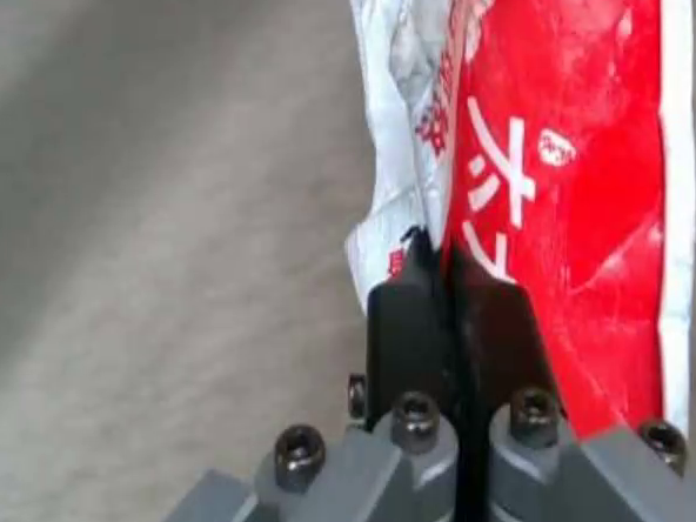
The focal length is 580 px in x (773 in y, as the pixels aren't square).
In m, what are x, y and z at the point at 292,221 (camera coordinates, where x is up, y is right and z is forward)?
(0.011, -0.020, 0.210)

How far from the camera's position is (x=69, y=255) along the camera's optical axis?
23.5 centimetres

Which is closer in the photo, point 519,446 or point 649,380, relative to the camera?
point 519,446

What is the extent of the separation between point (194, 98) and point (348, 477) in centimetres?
19.5

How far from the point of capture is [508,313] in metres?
0.117

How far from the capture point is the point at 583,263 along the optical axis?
5.64 inches

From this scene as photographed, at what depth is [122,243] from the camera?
22.9 centimetres

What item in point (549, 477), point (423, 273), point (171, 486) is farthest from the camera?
point (171, 486)

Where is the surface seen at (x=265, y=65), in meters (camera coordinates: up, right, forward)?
(0.061, -0.034, 0.242)

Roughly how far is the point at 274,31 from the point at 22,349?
138 mm

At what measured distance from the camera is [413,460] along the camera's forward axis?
0.090 metres

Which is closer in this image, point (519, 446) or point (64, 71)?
point (519, 446)

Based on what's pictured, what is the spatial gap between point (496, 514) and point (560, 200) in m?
0.074

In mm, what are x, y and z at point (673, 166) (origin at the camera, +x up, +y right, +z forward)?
(19, 87, 147)

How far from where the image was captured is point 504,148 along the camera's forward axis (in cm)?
14.6

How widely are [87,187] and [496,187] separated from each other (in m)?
0.178

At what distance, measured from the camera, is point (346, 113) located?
0.726 feet

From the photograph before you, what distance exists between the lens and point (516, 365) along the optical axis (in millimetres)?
105

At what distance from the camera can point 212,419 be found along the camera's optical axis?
0.191 meters

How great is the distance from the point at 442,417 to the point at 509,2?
0.305ft

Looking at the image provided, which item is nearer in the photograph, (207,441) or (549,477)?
(549,477)

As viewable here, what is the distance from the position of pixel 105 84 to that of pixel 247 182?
91 mm

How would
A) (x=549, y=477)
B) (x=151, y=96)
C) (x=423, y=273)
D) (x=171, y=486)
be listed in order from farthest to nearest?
(x=151, y=96) → (x=171, y=486) → (x=423, y=273) → (x=549, y=477)
